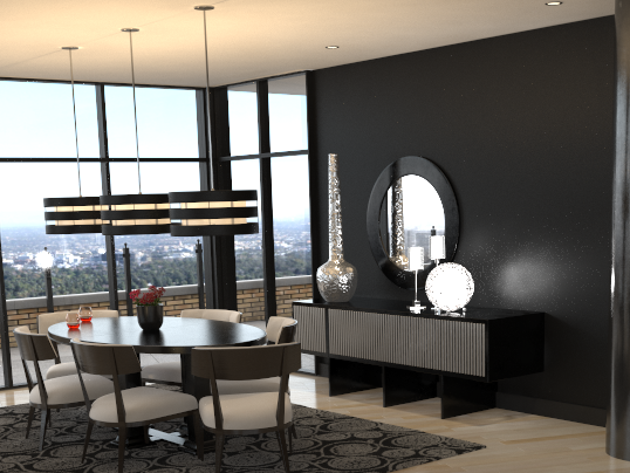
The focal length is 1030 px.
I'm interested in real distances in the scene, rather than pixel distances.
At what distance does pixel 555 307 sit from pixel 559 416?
78 centimetres

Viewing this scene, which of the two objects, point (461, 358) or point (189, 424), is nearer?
point (189, 424)

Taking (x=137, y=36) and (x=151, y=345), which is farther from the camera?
(x=137, y=36)

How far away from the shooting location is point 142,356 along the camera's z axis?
10.2 meters

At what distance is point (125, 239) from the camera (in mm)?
10079

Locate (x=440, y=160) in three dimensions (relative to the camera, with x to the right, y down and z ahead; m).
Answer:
(0.98, -0.58, 8.22)

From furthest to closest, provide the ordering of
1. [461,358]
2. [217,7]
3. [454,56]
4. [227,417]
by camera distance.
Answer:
[454,56] → [461,358] → [217,7] → [227,417]

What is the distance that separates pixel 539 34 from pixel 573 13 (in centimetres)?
55

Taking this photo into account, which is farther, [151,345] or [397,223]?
[397,223]

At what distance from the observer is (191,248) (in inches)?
414

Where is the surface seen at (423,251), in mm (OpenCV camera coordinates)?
(872, 121, 8384)

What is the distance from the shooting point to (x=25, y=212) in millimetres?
9466

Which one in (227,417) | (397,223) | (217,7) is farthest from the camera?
(397,223)

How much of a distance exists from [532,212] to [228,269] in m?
3.96

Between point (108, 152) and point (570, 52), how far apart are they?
4.57 meters

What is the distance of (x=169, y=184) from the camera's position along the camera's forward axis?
1037cm

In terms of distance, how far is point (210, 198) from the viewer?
6107 millimetres

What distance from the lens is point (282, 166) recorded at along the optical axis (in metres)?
9.82

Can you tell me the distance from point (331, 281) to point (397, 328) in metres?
0.94

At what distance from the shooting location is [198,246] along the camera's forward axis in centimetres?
1057

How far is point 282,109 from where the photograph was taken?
385 inches

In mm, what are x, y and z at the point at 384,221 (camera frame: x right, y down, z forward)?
(582, -115, 8730)

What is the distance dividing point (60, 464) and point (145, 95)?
4.71 metres
